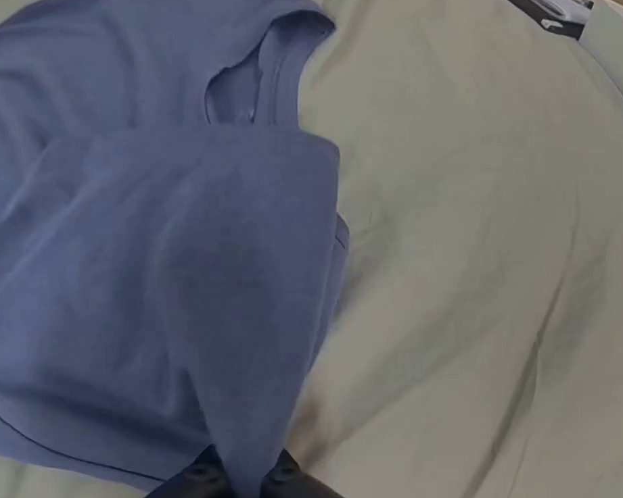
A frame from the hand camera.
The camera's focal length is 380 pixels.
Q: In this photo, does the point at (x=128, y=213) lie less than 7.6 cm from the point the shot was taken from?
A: nope
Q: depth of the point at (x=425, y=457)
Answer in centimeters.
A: 13.3 cm
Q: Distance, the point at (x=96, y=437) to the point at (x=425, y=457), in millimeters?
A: 134 mm
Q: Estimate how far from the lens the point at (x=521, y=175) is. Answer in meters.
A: 0.206 m
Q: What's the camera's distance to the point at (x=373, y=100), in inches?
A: 9.0 in
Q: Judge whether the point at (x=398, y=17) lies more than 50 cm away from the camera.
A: nope
